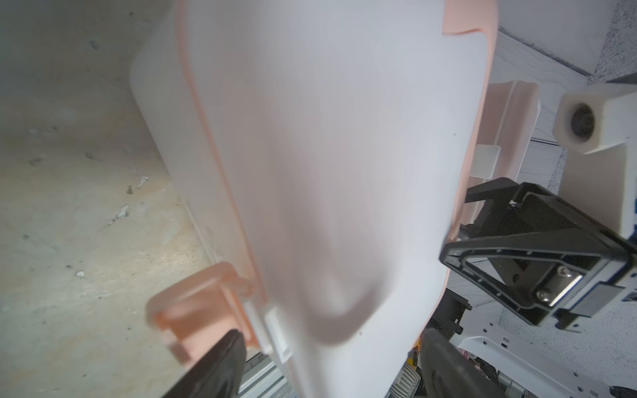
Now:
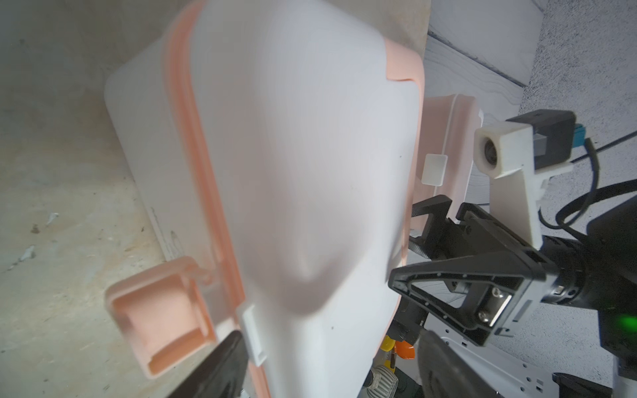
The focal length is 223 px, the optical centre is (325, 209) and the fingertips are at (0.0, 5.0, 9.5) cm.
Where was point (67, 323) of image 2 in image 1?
[147, 279]
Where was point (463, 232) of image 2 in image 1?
[523, 215]
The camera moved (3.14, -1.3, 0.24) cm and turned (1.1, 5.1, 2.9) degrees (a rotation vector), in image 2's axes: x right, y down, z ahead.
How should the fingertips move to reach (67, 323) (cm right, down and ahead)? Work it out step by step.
Same point in image 1: (147, 279)
Lens distortion: small
Corrected for the turn = (147, 279) rotated by (-1.1, -5.1, -2.9) degrees = (115, 300)
Parallax in x = 115 − 67 = 48 px
Pixels from centre = 115 − 325 = -210 px
Depth = (focal length × move right − pixels from centre × move ahead) ÷ parallax = (223 × 3.14 − (-210) × 0.24) ÷ 48 = (700.22 − (-50.4)) ÷ 48 = 750.62 ÷ 48 = 15.6 cm
Right of the camera ≈ -18.2 cm
Down from the camera ≈ 7.4 cm
Offset = (right, down, depth) − fingertips = (-18.2, 7.4, 15.6) − (0.0, 5.0, 9.5) = (-18.2, 2.4, 6.1) cm
If I closed now, would that point be between the fingertips? no
